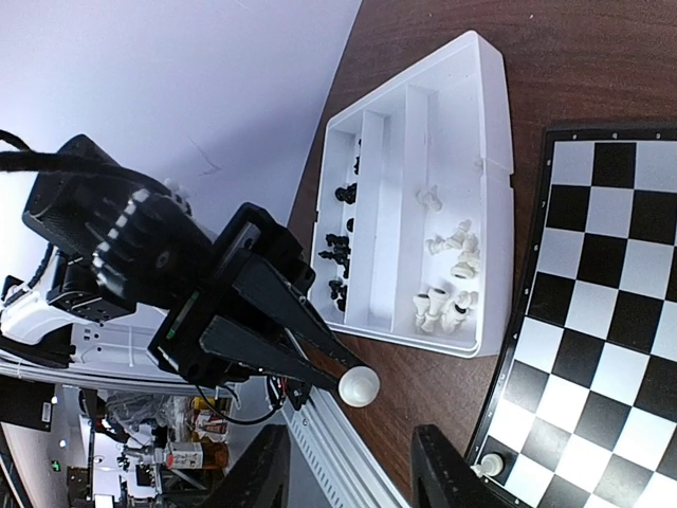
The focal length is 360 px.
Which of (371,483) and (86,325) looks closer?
(371,483)

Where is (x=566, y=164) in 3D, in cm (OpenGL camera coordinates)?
(15.6, 6.1, -21.4)

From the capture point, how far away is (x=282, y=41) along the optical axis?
22.77 inches

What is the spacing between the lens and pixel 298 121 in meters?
0.643

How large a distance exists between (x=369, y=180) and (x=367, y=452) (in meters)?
0.320

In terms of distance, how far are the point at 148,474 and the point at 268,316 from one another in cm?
385.9

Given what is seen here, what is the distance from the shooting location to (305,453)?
0.481 m

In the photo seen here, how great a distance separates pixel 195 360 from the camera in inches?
6.28

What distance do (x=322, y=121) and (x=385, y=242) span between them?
321mm

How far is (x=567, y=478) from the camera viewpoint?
170 millimetres

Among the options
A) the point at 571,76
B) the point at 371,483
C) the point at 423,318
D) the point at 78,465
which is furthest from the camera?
the point at 78,465

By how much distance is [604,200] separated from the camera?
0.187m

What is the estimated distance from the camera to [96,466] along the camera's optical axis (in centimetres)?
246.8

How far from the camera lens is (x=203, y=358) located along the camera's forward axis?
163mm

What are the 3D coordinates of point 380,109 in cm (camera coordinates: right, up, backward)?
(4.5, 17.4, -41.8)

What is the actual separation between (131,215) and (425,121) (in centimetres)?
33.5

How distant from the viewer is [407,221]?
0.341 m

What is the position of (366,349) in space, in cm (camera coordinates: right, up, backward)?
(2.6, -11.4, -40.6)

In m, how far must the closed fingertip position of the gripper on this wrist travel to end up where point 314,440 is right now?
0.434

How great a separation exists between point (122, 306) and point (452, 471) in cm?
25.2

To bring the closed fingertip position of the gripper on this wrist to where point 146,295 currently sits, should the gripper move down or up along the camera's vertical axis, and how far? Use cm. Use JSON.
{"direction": "up", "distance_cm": 3.8}

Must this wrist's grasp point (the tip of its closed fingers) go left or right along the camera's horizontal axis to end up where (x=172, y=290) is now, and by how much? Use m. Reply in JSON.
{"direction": "left", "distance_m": 0.069}

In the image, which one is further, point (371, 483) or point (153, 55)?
point (153, 55)

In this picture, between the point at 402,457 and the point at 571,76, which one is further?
the point at 402,457

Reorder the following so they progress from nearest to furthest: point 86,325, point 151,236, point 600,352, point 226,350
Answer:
1. point 151,236
2. point 226,350
3. point 600,352
4. point 86,325

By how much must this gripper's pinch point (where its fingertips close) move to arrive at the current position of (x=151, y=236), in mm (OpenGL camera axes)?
(-64, 59, -13)

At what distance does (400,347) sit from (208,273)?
24.1cm
